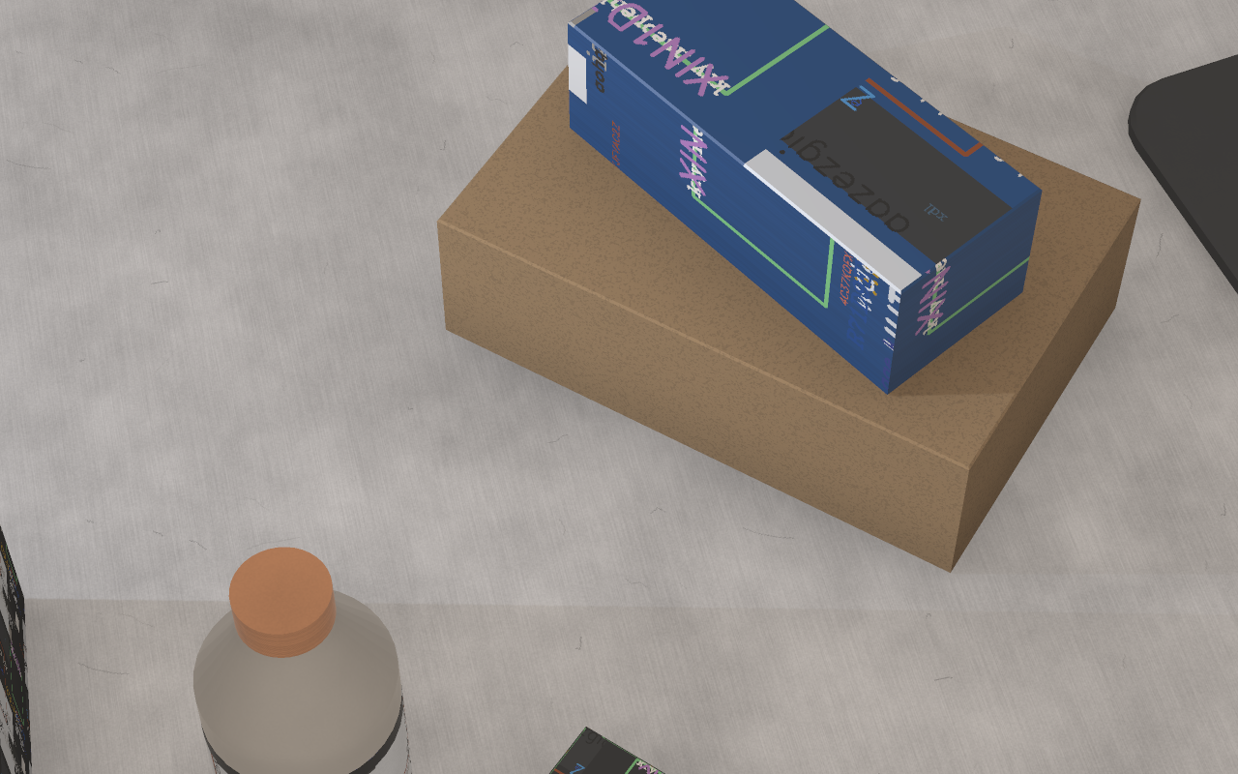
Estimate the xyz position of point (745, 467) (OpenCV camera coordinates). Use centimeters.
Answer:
(4.6, 3.0, 98.9)

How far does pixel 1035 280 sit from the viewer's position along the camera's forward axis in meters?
0.96

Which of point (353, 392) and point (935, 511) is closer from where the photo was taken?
point (935, 511)

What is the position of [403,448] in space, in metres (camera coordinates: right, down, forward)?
(-0.080, 0.023, 1.000)

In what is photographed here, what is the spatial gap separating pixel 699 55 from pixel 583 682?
0.22m

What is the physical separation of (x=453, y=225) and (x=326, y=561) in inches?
5.10

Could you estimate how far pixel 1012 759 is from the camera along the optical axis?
0.92 metres

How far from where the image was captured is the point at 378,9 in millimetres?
1136

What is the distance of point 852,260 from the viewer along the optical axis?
90.0 centimetres

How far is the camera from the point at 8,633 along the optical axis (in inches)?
35.65

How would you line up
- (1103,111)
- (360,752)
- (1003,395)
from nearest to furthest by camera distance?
1. (360,752)
2. (1003,395)
3. (1103,111)

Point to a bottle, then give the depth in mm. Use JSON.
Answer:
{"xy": [299, 676], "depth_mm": 791}

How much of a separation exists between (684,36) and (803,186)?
0.264 feet

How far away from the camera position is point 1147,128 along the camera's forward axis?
108.3 centimetres

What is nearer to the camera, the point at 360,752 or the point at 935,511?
the point at 360,752

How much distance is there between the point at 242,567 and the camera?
78.7 cm

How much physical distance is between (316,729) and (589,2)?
0.44 m

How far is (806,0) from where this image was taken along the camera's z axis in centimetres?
113.9
